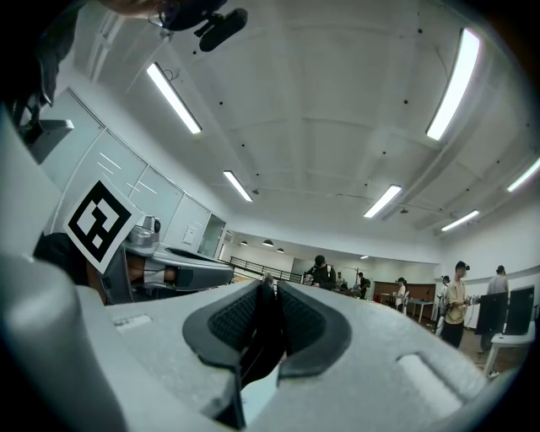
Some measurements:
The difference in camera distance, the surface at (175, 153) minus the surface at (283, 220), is -6.5 feet.
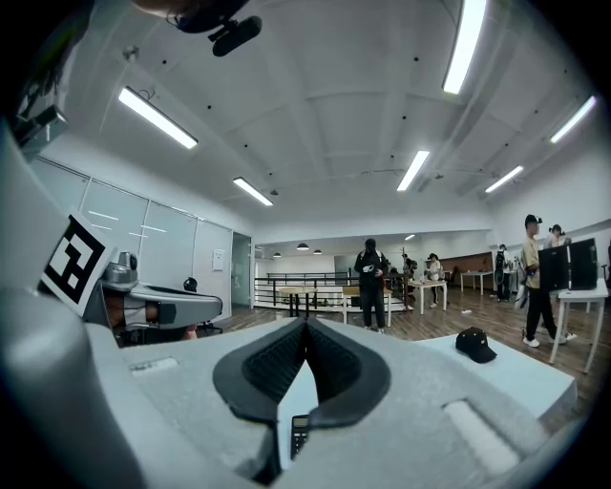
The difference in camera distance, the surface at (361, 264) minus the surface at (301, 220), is -6.3 feet.
